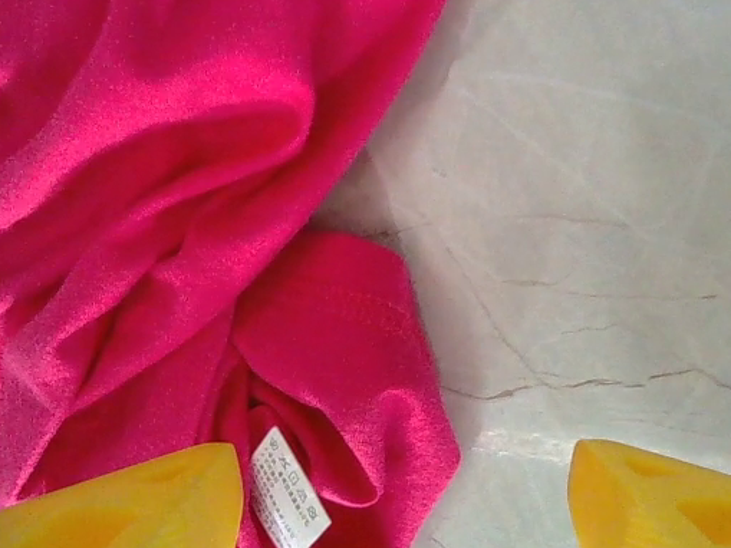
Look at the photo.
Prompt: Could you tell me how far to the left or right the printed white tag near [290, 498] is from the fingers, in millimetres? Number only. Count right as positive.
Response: -28

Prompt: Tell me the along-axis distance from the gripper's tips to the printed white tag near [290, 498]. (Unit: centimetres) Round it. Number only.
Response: 4

